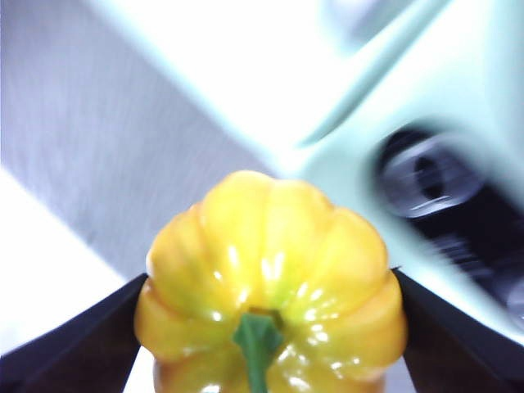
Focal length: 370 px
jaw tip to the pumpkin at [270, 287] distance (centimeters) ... 3.1
